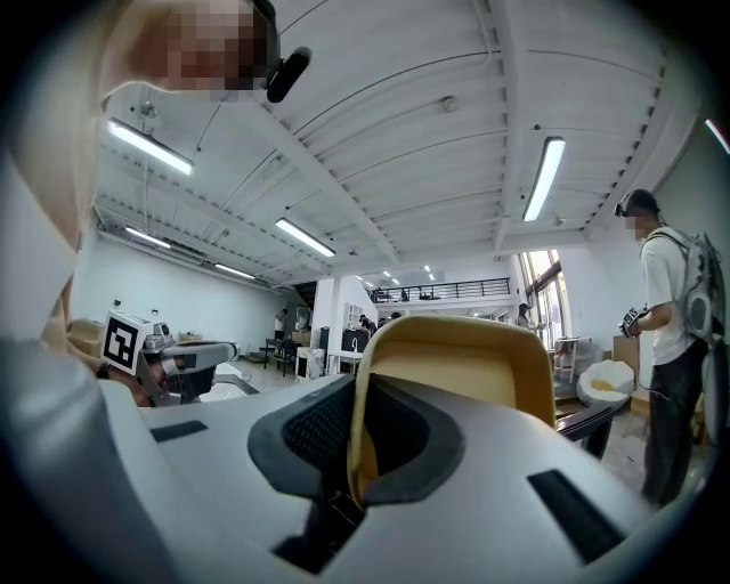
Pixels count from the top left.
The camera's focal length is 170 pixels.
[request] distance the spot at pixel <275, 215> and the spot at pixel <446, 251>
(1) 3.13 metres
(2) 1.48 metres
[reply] (1) 3.13 metres
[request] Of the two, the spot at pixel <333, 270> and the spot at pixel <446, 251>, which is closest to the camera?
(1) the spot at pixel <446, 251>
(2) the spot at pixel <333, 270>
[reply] (1) the spot at pixel <446, 251>
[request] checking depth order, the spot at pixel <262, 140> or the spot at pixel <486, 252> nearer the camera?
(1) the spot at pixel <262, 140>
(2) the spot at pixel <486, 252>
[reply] (1) the spot at pixel <262, 140>
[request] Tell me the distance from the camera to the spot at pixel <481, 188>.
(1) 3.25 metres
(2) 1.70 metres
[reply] (2) 1.70 metres
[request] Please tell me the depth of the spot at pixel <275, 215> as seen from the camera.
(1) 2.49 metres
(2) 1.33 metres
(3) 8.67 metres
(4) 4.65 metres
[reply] (1) 2.49 metres
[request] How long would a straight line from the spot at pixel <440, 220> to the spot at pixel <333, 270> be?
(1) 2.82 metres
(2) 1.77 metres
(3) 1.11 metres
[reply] (1) 2.82 metres
